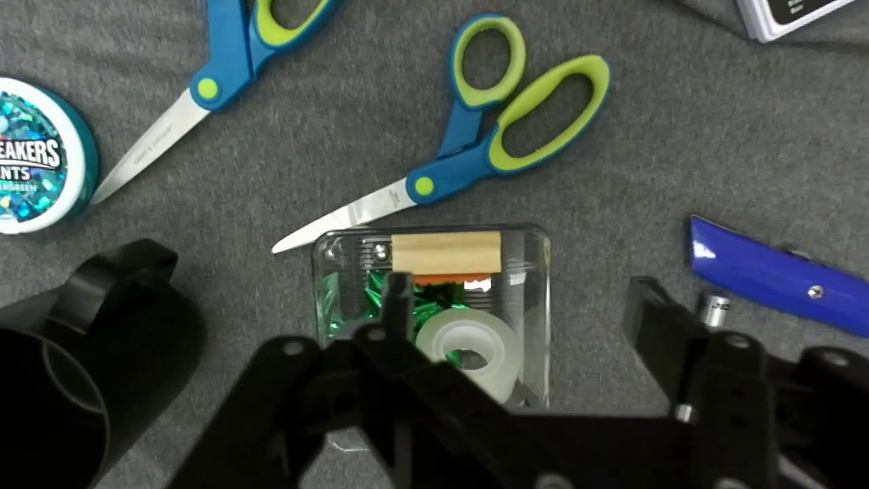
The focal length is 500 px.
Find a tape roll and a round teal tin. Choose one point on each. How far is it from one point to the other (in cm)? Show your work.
Tape roll: pixel (459, 328), depth ≈ 25.5 cm
Round teal tin: pixel (49, 157), depth ≈ 25.1 cm
Gap across the image ≈ 22.4 cm
Depth gap = 25.5 − 25.1 = 0.4 cm
Total distance = √(gap across the image² + depth gap²) = √(22.4² + 0.4²) = 22.4 cm
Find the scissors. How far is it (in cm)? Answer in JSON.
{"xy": [472, 158], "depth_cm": 26.6}
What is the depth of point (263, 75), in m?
0.264
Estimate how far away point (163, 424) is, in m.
0.300
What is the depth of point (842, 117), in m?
0.281
